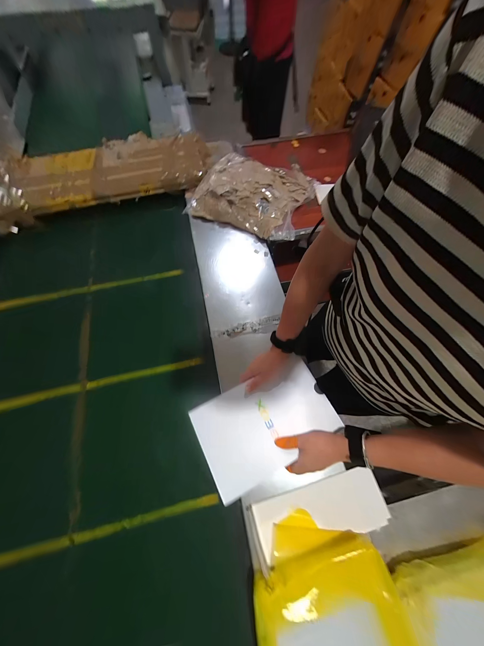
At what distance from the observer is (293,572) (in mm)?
422

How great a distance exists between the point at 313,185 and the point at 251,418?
92.8 centimetres

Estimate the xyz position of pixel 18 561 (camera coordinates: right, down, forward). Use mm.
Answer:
(-535, 571, 501)

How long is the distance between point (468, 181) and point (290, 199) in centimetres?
78.5

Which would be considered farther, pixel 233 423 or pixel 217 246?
pixel 217 246

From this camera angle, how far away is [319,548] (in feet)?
1.485

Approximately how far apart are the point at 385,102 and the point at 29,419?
6.592 feet

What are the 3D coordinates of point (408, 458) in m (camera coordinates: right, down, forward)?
(0.270, 0.220, 0.339)

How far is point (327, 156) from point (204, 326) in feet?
3.255

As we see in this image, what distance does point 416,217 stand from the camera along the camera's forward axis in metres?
0.194

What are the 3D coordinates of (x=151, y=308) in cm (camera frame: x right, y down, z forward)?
(-34.5, -5.6, 80.0)

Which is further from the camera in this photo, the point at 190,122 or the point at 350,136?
the point at 190,122

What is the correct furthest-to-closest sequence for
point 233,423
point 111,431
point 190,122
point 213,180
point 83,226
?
point 190,122 → point 83,226 → point 213,180 → point 111,431 → point 233,423

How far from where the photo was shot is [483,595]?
42.1 cm

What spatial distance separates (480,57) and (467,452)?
0.406 m

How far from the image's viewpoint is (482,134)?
0.493 ft

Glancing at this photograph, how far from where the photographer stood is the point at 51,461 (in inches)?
24.43

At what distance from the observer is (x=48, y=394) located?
2.087 feet

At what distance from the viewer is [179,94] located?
1360mm

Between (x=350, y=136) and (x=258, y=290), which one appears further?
(x=350, y=136)

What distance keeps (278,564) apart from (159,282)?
0.845 metres

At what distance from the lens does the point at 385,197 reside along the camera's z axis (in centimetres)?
21.1

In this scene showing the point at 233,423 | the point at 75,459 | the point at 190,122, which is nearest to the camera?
the point at 233,423
